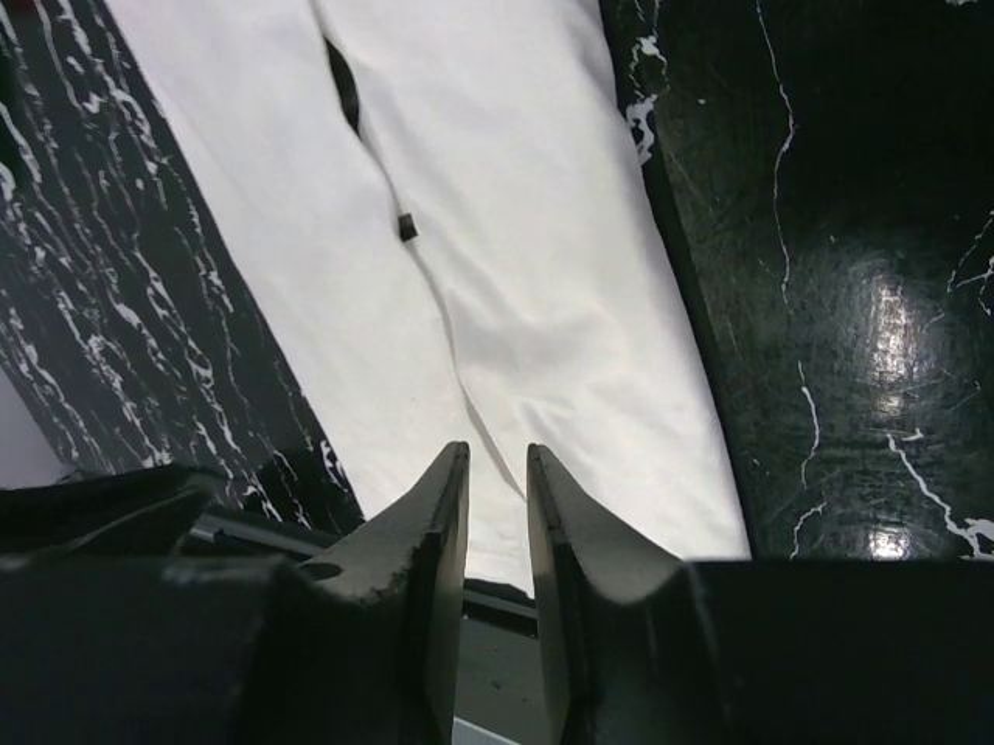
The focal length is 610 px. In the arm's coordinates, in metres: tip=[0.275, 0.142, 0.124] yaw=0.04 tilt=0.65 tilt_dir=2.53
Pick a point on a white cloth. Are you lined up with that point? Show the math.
White cloth: pixel (505, 148)
Where the gripper would land if it went straight down: (649, 312)
Offset right in the picture ≈ -0.061 m
Offset up in the picture ≈ 0.056 m
Picture right, in the arm's axes = (cos(yaw), sin(yaw)) = (cos(0.04), sin(0.04)) = (0.999, 0.040)
Picture up, in the arm's axes = (-sin(yaw), cos(yaw)) = (-0.040, 0.999)
Move = offset right × picture right + offset up × picture up = -0.061 × (0.999, 0.040) + 0.056 × (-0.040, 0.999) = (-0.063, 0.054) m
Goal = tip + move = (0.275, 0.142) + (-0.063, 0.054) = (0.212, 0.196) m
Length of the move = √((-0.063)² + 0.054²) = 0.083 m
Lined up (within 0.02 m)? 0.083 ≥ 0.02, so no
